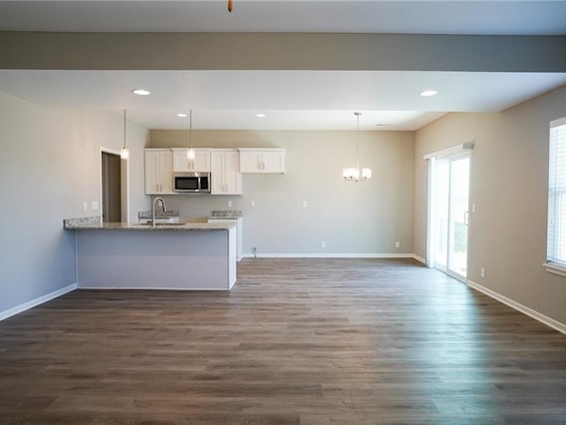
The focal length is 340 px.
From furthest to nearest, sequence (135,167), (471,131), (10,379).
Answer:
(135,167)
(471,131)
(10,379)

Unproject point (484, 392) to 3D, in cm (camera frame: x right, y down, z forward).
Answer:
(138, 123, 231)

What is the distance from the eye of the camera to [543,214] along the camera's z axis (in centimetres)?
359

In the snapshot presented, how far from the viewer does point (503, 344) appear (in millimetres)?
3057

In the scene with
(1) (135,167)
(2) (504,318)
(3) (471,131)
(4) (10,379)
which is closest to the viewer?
(4) (10,379)

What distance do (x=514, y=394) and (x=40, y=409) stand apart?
3096mm

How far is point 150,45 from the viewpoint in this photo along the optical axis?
3.07 meters

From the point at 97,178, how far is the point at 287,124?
11.5 ft

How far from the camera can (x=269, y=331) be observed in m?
3.40

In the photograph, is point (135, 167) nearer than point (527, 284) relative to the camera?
No

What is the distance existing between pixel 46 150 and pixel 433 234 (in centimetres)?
637

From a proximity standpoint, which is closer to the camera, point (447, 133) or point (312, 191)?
point (447, 133)

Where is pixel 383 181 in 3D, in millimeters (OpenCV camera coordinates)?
(2205, -689, 7475)

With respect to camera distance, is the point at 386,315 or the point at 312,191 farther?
the point at 312,191

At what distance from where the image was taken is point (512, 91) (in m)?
3.49

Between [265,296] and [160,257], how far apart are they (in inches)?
64.0

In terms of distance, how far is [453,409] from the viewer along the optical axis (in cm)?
213

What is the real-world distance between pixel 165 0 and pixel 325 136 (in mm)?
5186

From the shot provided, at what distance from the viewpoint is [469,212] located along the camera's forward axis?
5.13 m

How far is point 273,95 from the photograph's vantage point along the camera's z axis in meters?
3.77

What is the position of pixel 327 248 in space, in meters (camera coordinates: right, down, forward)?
(0.99, 0.80, 7.56)

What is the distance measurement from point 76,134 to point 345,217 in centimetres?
514

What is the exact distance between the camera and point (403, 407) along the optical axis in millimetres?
2162
